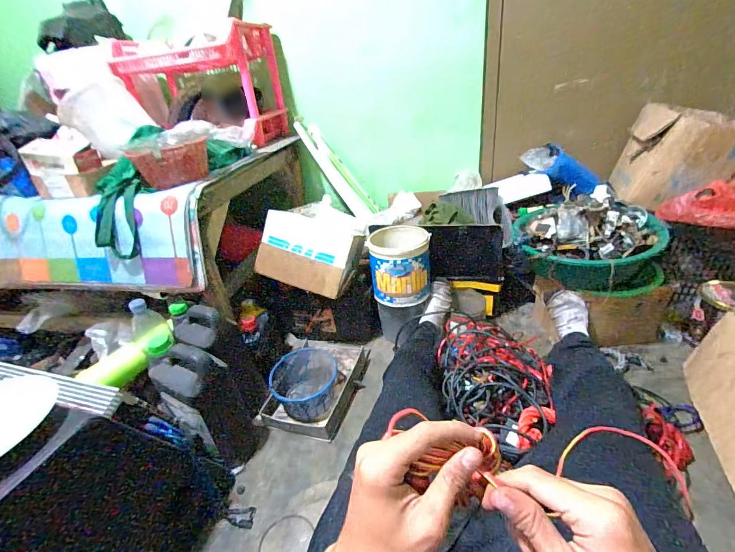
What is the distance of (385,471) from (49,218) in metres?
1.07

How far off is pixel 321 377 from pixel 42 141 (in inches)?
38.76

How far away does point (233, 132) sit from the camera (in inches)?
41.14

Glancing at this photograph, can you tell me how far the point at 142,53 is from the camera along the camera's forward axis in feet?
3.58

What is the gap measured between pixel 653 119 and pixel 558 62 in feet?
1.23

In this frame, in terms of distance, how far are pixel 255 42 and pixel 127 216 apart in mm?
745

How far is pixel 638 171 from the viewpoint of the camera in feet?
3.62

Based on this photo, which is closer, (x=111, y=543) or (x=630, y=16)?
(x=111, y=543)

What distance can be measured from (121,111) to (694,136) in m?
1.56

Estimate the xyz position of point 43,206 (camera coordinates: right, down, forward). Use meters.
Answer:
(-0.830, -0.177, 0.911)

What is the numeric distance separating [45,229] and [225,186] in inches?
17.84

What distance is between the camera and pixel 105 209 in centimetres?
85.2

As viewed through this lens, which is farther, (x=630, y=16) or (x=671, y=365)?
(x=630, y=16)

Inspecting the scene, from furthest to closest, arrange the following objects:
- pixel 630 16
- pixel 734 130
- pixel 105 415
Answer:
pixel 630 16 > pixel 734 130 > pixel 105 415

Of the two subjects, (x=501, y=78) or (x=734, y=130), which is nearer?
(x=734, y=130)

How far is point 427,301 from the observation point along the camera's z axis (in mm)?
1132

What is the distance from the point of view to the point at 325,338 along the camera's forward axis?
1214 millimetres

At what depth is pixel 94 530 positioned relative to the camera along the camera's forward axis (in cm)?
61.4

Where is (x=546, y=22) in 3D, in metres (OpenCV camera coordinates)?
(0.573, -0.812, 1.187)

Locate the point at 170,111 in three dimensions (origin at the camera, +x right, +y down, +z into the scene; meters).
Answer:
(-0.717, -0.597, 1.308)

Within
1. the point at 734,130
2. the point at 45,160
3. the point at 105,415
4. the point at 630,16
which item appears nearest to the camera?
the point at 105,415

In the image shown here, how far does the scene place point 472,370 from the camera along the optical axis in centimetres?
87.9

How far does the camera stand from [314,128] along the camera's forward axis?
4.437 feet
